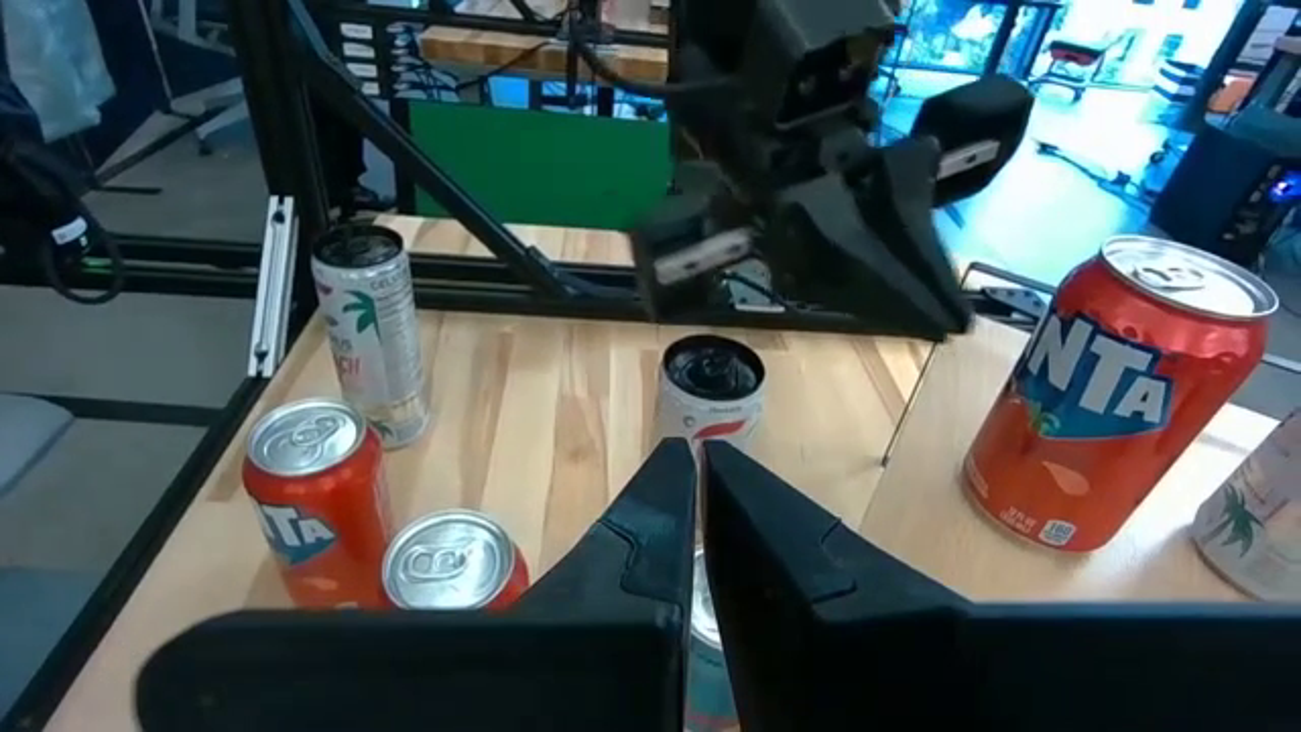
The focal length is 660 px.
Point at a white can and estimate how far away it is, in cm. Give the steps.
Pixel: (712, 367)
Endpoints: (659, 393), (763, 393)
Size in pixels = 763 − 659 = 104 px
Actual size ≈ 5.3 cm
Depth = focal length × actual size / size in pixels = 660 × 5.3 / 104 = 33.6 cm
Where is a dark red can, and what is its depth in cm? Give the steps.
Pixel: (454, 560)
Endpoints: (385, 559), (523, 559)
Size in pixels = 523 − 385 = 138 px
Actual size ≈ 5.7 cm
Depth = focal length × actual size / size in pixels = 660 × 5.7 / 138 = 27.3 cm
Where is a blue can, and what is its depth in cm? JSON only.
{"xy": [706, 682], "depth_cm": 26.1}
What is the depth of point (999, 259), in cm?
275.3
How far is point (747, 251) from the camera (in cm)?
28.1
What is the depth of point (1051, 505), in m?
0.267
